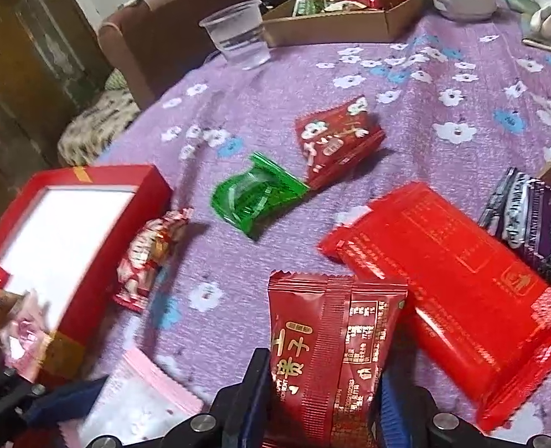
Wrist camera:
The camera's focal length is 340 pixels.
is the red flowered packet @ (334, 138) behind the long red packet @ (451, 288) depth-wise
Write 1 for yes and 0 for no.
1
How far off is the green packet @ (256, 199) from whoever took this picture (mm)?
190 millimeters.
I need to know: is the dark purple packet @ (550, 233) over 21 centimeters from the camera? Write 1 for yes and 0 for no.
0
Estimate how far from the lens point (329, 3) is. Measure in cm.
43.4 centimeters.
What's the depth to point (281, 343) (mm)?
110 millimeters.
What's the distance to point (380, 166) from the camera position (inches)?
7.3 inches.
